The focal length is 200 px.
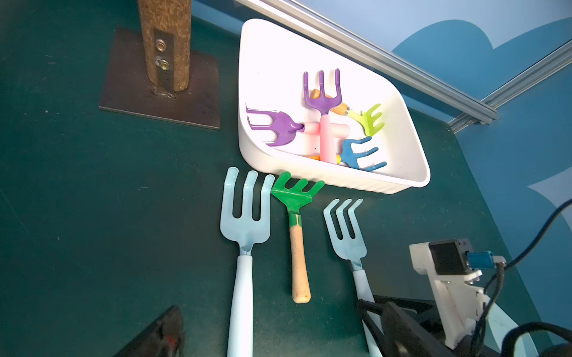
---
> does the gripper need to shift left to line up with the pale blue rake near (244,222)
Yes
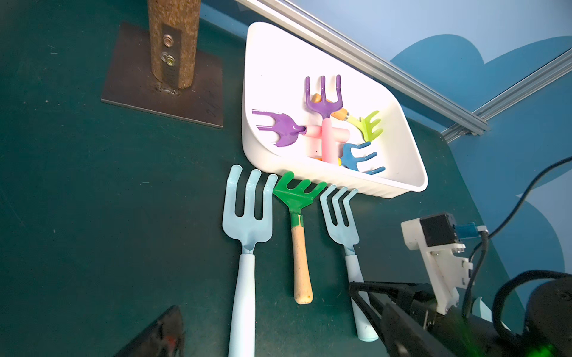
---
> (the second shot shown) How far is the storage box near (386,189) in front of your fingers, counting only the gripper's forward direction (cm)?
24.1 centimeters
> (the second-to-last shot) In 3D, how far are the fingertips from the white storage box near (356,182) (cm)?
26.5 centimeters
